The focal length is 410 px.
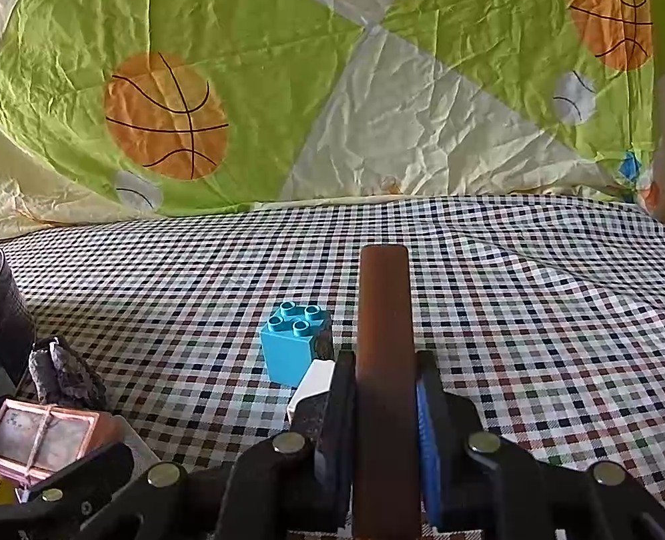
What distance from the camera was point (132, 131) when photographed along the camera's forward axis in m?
0.43

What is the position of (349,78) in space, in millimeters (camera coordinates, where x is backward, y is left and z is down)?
(-410, -14, -207)

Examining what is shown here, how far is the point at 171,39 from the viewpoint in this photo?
0.38 m

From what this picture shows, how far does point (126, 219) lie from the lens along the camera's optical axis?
50.7cm

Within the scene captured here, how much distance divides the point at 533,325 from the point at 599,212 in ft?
0.74

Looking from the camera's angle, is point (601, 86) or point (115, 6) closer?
point (115, 6)

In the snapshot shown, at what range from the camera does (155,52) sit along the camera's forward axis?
0.38m

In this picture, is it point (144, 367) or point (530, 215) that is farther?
point (530, 215)

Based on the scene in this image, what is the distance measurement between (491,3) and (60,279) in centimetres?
56.2

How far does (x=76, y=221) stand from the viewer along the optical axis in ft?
1.65

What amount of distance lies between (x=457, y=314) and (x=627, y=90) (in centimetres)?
38.6

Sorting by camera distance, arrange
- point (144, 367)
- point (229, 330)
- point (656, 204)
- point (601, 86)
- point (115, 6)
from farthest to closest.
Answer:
point (656, 204)
point (601, 86)
point (115, 6)
point (229, 330)
point (144, 367)

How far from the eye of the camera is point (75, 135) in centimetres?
42.5

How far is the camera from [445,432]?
78mm

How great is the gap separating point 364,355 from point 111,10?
1.569ft

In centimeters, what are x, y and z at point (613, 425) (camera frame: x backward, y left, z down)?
(-17.6, -15.3, 8.9)

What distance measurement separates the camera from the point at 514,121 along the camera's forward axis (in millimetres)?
425

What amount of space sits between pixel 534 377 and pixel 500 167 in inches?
12.13

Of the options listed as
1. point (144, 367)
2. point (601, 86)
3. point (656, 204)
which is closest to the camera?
point (144, 367)

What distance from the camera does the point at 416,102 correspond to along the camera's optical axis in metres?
0.42

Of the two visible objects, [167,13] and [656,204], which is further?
[656,204]

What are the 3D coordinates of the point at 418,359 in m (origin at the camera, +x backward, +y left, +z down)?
(-0.110, -0.023, 0.025)

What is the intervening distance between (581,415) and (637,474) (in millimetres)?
51
